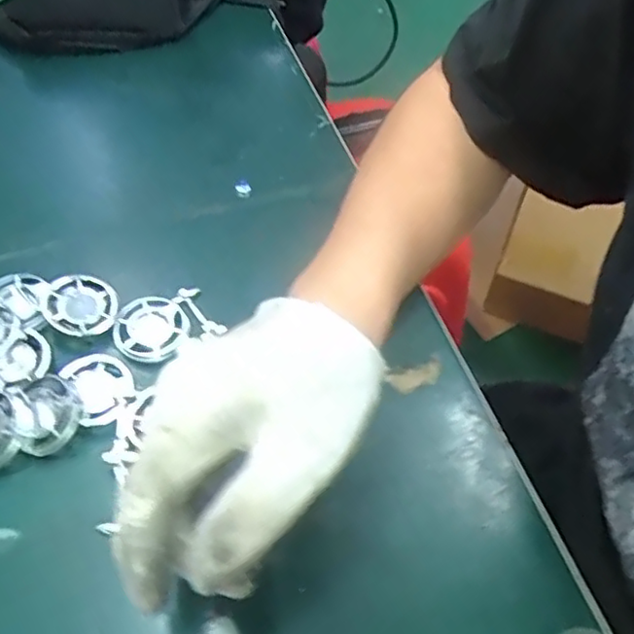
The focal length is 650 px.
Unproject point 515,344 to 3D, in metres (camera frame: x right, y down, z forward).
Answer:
(0.397, 0.055, 1.300)

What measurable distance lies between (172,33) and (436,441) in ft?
1.287

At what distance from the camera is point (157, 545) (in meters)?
0.226

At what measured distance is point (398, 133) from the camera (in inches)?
15.89

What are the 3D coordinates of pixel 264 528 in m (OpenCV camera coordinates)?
(-0.018, 0.074, 0.226)

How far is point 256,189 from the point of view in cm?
42.9

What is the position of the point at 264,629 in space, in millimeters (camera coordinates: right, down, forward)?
(-22, 134, 279)

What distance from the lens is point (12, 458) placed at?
313 mm

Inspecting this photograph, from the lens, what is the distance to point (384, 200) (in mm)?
362

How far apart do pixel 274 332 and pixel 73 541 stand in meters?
0.140

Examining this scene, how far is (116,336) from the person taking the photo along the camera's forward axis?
1.164 ft

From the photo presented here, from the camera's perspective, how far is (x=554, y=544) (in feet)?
1.017

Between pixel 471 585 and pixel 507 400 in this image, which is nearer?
pixel 471 585

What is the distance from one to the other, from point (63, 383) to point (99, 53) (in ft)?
1.098

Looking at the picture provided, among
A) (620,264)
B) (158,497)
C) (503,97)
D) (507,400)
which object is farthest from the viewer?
(507,400)

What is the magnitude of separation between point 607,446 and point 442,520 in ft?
0.296

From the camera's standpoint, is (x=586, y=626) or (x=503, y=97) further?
(x=503, y=97)

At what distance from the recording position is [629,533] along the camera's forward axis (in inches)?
12.38

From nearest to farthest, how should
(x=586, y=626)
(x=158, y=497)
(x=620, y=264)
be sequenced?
(x=158, y=497)
(x=586, y=626)
(x=620, y=264)

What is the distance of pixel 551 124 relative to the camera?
36.6cm

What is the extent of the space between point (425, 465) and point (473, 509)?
0.100 ft

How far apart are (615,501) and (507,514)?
5.5 centimetres

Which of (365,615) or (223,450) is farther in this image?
(365,615)
